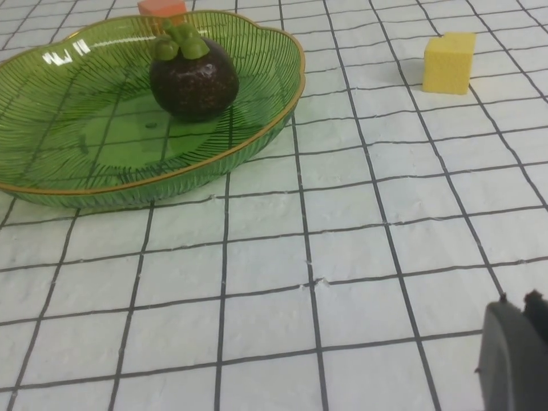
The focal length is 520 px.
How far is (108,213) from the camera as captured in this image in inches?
13.80

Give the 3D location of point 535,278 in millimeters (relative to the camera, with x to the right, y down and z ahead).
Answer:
(139, 39, 265)

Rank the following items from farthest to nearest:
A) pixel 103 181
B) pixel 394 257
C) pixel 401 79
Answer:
pixel 401 79 → pixel 103 181 → pixel 394 257

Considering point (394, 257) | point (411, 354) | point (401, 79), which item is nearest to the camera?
point (411, 354)

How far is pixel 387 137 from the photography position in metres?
0.382

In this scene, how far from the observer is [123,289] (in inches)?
11.70

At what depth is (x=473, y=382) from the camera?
8.85 inches

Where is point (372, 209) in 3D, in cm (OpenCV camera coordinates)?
(6.2, 0.3, 32.2)

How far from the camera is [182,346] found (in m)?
0.262

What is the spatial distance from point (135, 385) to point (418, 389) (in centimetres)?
13.1

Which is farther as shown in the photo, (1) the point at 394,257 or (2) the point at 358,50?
(2) the point at 358,50

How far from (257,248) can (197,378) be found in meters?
0.087

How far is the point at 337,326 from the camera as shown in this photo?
25.8cm

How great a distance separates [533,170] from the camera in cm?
33.2

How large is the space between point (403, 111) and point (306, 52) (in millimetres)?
146

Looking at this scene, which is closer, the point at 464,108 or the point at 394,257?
the point at 394,257

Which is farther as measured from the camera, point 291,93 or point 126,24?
point 126,24

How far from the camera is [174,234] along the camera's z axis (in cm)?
32.7

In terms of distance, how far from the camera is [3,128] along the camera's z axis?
401 millimetres

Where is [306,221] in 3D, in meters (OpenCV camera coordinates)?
(0.020, 0.010, 0.322)

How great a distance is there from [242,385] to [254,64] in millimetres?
295

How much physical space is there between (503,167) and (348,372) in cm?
18.7

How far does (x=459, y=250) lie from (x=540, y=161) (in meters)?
0.106
